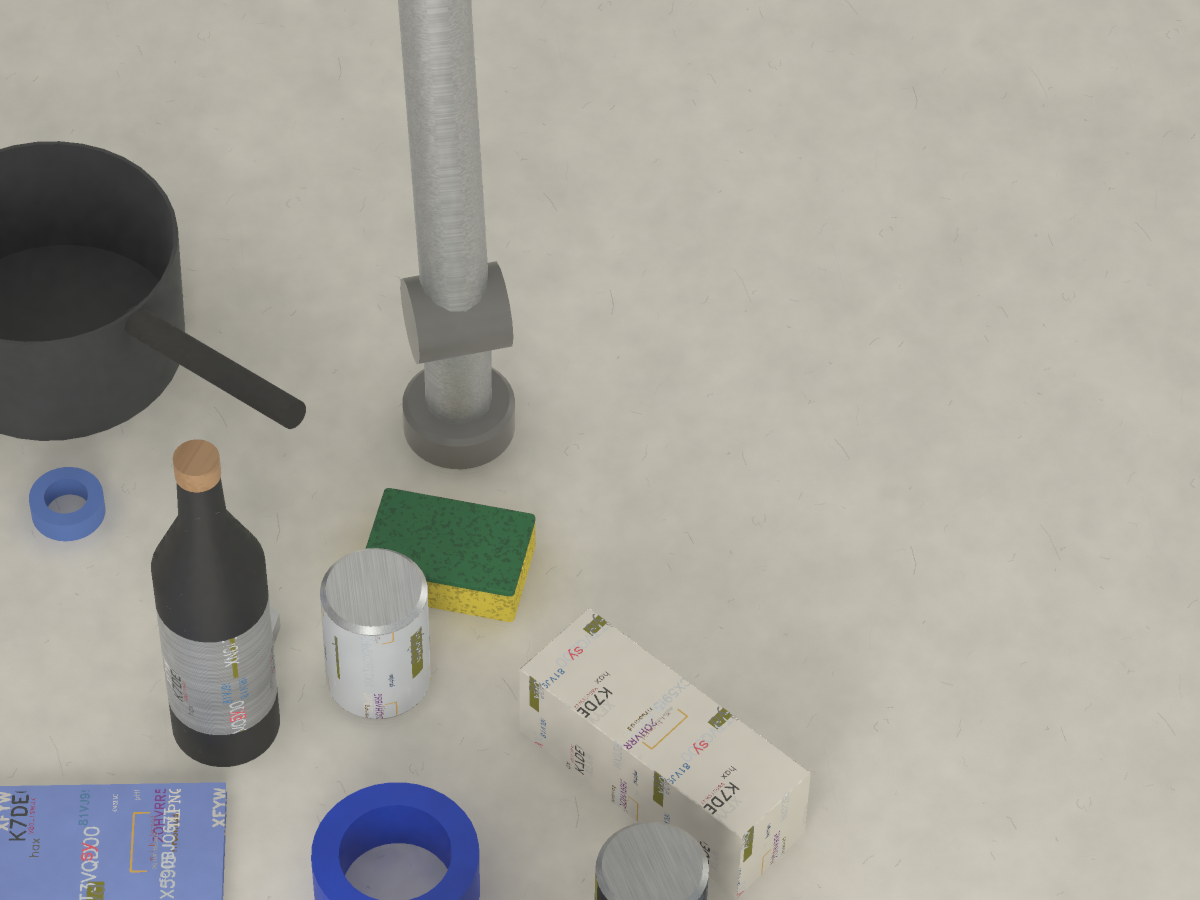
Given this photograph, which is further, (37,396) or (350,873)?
(37,396)

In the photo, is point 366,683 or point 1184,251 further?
point 1184,251

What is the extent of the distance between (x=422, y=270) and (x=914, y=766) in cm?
49.2

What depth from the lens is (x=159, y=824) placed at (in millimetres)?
2583

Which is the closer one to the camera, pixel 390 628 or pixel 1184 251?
pixel 390 628

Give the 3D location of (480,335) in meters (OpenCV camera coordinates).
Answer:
(-0.085, -0.082, 2.690)

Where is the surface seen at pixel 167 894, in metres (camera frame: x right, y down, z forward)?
(-0.292, 0.301, 2.548)

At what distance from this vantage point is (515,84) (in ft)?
9.966

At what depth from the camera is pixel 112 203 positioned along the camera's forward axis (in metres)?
2.871

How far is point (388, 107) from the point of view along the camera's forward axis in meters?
3.020

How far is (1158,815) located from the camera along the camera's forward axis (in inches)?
102.89

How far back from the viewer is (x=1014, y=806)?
103.01 inches

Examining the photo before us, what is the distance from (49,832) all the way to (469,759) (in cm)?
29.4

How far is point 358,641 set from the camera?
8.455 ft

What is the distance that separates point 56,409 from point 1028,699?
74.1cm

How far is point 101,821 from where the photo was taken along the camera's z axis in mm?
2583

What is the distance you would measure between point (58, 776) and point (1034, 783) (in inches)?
26.76
